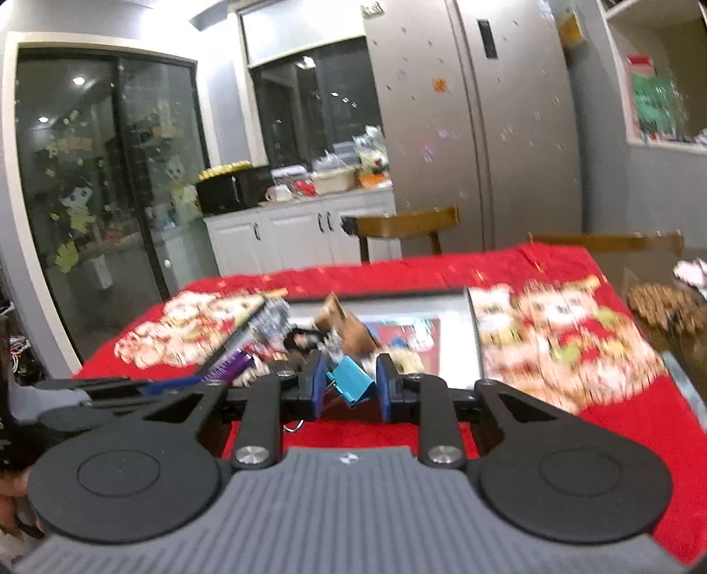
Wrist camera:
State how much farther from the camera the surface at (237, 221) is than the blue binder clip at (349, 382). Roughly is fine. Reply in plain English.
2.0 m behind.
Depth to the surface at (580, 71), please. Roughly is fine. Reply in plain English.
1.0 m.
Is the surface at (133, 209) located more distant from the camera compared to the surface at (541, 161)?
yes
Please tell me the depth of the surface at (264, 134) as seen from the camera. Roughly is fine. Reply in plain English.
Looks like 2.4 m.
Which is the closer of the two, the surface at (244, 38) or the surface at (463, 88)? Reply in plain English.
I'd say the surface at (463, 88).
